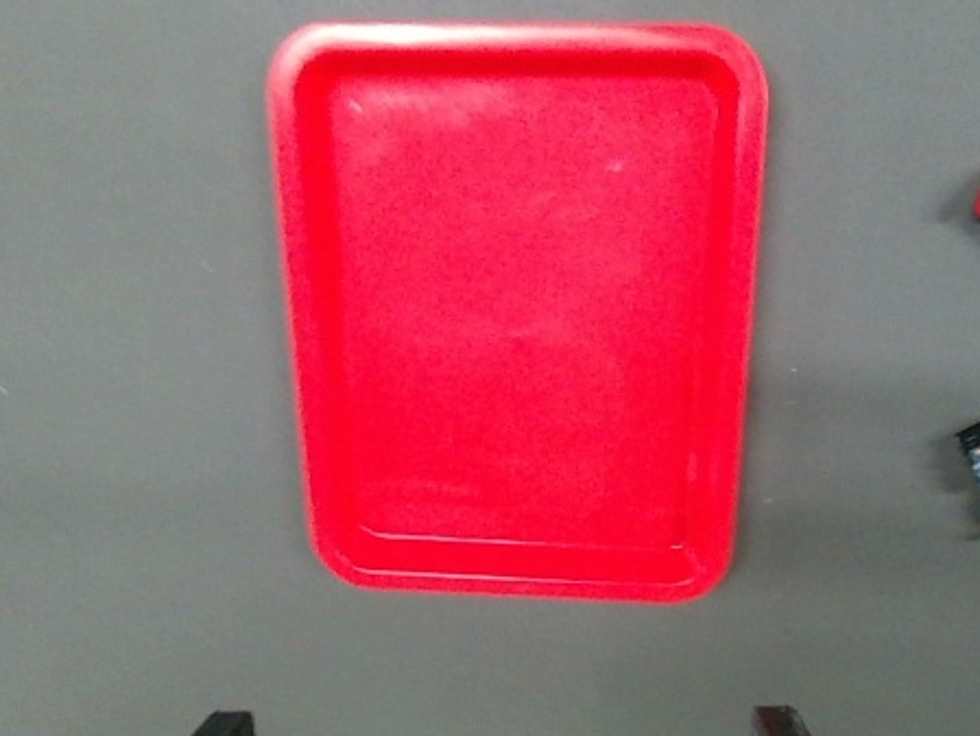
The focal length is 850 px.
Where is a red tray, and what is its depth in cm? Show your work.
Pixel: (524, 304)
Edges: (513, 596), (518, 26)
Span in pixels = √((518 - 513)² + (596 - 26)²) = 570 px
True span ≈ 33.0 cm
Depth = focal length · true span / span in pixels = 850 · 33.0 / 570 = 49.2 cm
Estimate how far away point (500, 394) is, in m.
0.524
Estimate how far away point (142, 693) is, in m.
0.618
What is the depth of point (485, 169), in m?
0.481
